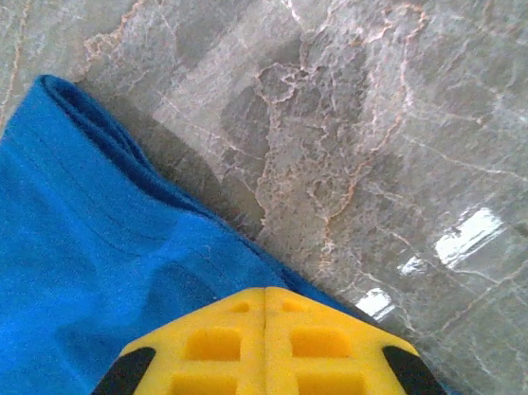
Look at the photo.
fingertips to the blue cloth at <86, 250> - 5.2 centimeters
